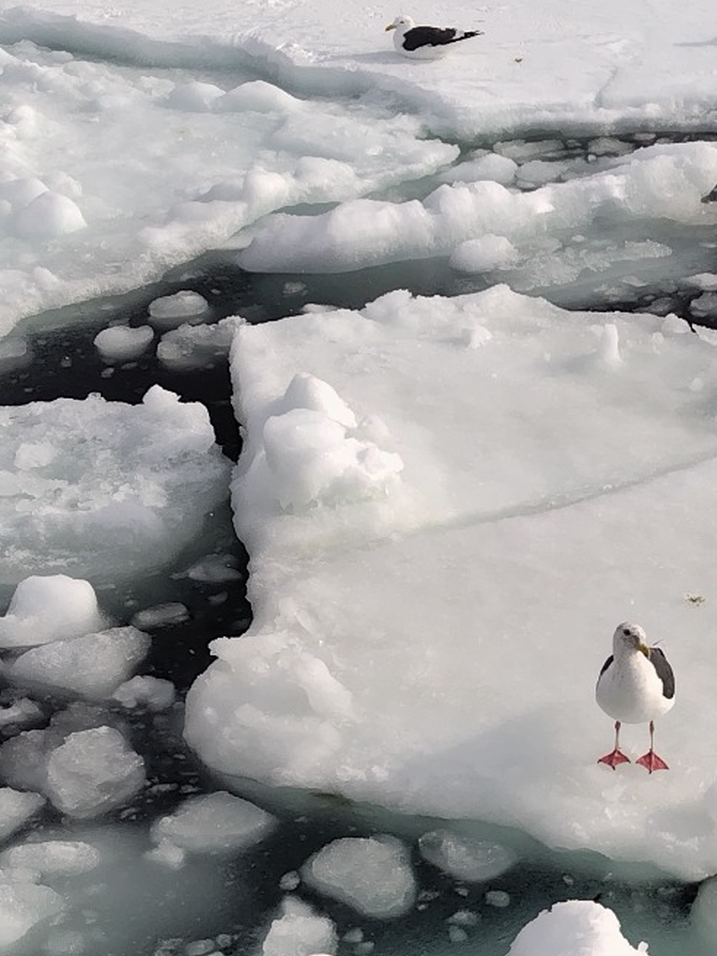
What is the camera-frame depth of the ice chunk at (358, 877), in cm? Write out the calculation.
Edges: (302, 877), (415, 878)
Actual span across the view ≈ 29.7 cm
Span in pixels = √((415 - 302)² + (878 - 877)²) = 113 px
Focal length ≈ 1760 px
Depth = focal length × actual span / span in pixels = 1760 × 29.7 / 113 = 462.6 cm
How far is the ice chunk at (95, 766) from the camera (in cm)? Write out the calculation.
Edges: (44, 771), (146, 771)
Actual span across the view ≈ 28.8 cm
Span in pixels = 146 - 44 = 102 px
Depth = focal length × actual span / span in pixels = 1760 × 28.8 / 102 = 496.9 cm
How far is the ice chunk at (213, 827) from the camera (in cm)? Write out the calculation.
Edges: (151, 829), (277, 822)
Actual span across the view ≈ 34.5 cm
Span in pixels = √((277 - 151)² + (829 - 822)²) = 126 px
Depth = focal length × actual span / span in pixels = 1760 × 34.5 / 126 = 481.9 cm
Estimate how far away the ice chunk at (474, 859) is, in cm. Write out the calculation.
Edges: (419, 838), (516, 864)
Actual span across the view ≈ 26.6 cm
Span in pixels = √((516 - 419)² + (864 - 838)²) = 100 px
Depth = focal length × actual span / span in pixels = 1760 × 26.6 / 100 = 468.2 cm
